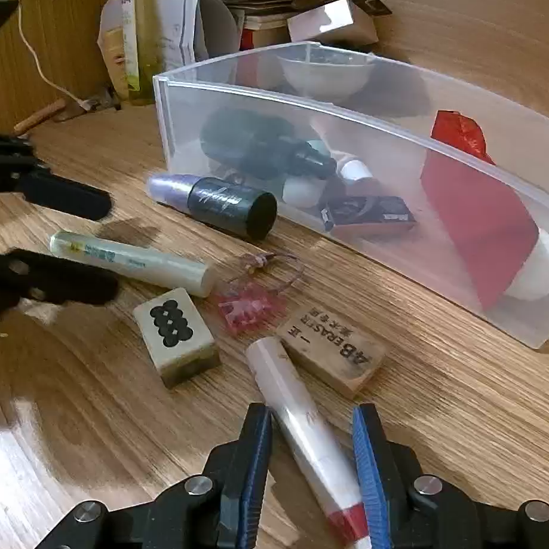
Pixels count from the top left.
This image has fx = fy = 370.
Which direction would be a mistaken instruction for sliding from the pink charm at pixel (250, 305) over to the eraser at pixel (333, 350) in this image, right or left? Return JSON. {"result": "left"}
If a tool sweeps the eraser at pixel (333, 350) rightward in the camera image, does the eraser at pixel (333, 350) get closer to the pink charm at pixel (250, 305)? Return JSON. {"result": "no"}
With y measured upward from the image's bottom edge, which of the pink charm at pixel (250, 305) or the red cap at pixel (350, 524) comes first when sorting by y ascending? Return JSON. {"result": "the red cap"}
